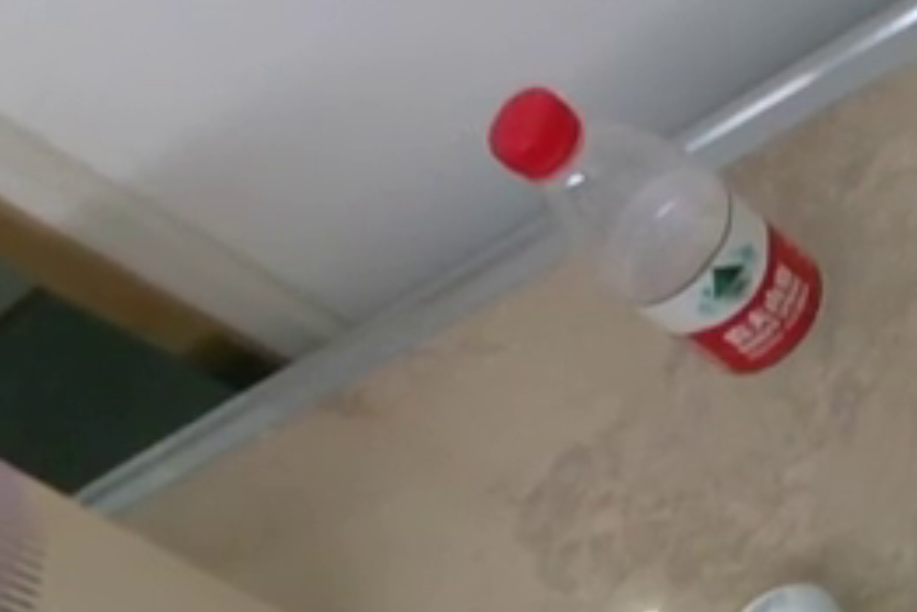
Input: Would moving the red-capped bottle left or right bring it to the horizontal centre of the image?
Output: left
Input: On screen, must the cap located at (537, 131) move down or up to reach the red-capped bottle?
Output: down
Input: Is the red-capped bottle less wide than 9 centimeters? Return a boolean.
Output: True
